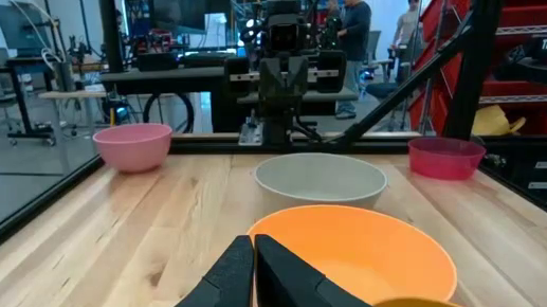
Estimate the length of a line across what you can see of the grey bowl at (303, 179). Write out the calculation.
True size ≈ 16.9 cm
Edge pixels: (261, 185), (386, 178)
Apparent size = √((386 - 261)² + (185 - 178)²) = 125 px
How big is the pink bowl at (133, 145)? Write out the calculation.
True size ≈ 13.1 cm
Edge pixels: (97, 148), (168, 148)
Apparent size = 168 - 97 = 71 px
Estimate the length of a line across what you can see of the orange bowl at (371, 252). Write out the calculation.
True size ≈ 16.4 cm
Edge pixels: (290, 208), (450, 298)
Apparent size = √((450 - 290)² + (298 - 208)²) = 184 px
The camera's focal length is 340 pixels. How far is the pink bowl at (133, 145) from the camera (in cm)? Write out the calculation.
Distance = focal length · true size / apparent size = 340 · 13.1 / 71 = 62.7 cm
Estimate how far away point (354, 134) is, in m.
0.724
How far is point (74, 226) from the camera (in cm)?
48.7
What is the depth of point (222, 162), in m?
0.705
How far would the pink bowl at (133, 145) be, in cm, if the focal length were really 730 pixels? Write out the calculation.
Distance = focal length · true size / apparent size = 730 · 13.1 / 71 = 134.7 cm
